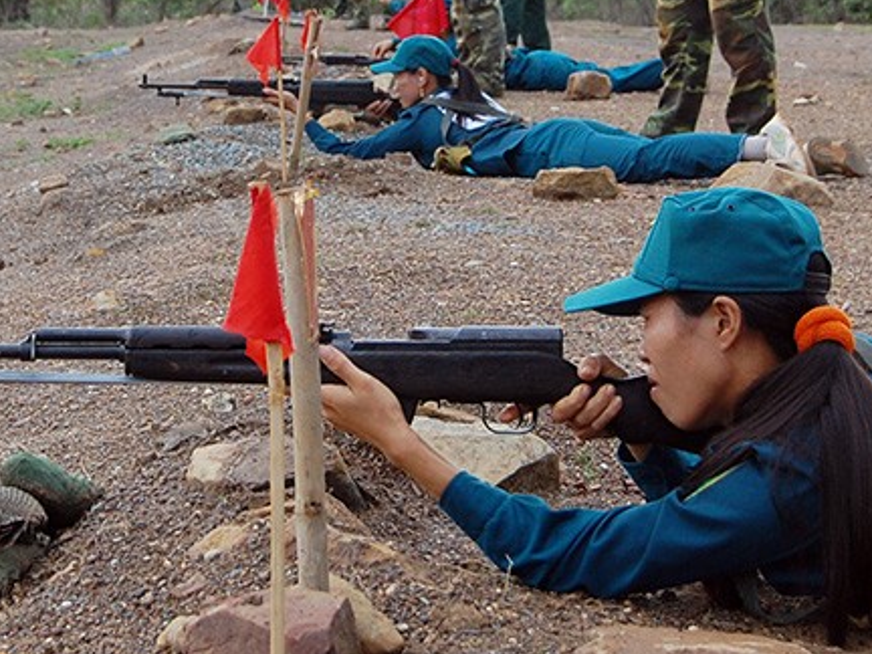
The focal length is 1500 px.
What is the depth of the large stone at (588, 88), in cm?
1028.9
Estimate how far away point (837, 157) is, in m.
7.082
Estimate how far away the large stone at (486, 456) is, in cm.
318.8
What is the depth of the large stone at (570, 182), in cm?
642.2
